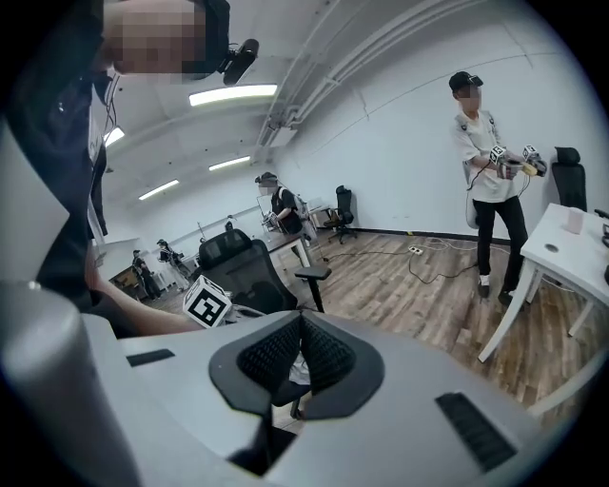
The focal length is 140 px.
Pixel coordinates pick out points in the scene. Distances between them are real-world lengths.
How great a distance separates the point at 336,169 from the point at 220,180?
163.51 inches

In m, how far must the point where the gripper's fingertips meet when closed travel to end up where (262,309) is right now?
0.905

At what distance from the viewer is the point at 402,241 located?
6.959 feet

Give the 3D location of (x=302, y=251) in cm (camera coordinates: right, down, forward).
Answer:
(-2.4, 9.2, 157.3)

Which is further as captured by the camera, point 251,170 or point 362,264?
point 251,170

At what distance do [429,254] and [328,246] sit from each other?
1900 millimetres

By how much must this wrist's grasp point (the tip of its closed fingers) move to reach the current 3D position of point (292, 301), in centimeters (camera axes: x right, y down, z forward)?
(-7.7, 36.4, 88.7)

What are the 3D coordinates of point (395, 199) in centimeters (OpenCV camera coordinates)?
(156.6, -75.7, 218.5)

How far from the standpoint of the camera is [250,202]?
17.081ft

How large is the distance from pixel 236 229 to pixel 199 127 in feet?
11.630

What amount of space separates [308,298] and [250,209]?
4.558 m

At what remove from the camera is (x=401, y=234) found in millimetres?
2339

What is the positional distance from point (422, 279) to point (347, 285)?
835 millimetres

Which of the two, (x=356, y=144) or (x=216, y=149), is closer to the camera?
(x=356, y=144)

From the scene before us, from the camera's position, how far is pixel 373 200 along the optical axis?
257.7cm

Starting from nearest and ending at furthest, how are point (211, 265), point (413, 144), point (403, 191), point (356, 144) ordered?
point (211, 265) < point (413, 144) < point (403, 191) < point (356, 144)

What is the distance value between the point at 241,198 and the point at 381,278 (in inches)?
205.37

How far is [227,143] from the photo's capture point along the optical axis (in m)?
3.580

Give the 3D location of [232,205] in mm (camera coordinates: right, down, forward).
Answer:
(-2654, -1385, 4944)

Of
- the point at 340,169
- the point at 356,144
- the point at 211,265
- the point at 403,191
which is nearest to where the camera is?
the point at 211,265

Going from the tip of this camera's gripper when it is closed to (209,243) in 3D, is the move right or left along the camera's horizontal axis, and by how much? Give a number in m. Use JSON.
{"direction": "left", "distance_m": 0.617}

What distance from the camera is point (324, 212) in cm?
373.7

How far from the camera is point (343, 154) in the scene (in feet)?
8.788

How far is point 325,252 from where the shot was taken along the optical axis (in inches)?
111.73

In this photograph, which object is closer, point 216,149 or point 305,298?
point 305,298

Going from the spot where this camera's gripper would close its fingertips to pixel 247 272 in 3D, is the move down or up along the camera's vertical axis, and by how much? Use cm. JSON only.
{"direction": "down", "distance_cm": 14.7}

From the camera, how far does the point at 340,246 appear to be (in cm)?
283.8
